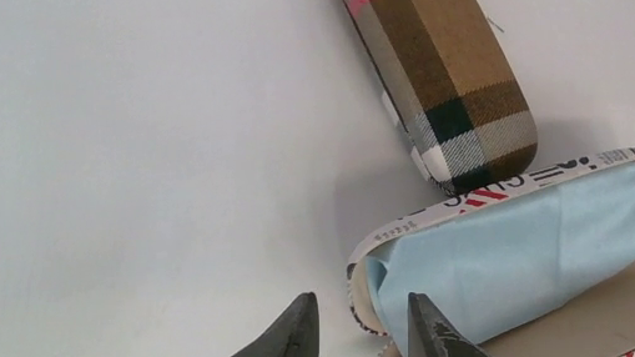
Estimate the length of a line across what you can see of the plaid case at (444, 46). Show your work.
Real size ≈ 6.2 cm
Edges: (378, 78), (491, 24)
Size in the image = sqrt((491 - 378)^2 + (78 - 24)^2) = 125 px
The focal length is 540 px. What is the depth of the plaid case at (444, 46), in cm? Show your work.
Depth = focal length * real size / size in the image = 540 * 6.2 / 125 = 26.8 cm
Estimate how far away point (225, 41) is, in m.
0.27
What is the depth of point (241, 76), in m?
0.27
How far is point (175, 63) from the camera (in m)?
0.27
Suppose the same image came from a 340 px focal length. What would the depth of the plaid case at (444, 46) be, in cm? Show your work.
Depth = focal length * real size / size in the image = 340 * 6.2 / 125 = 16.9 cm
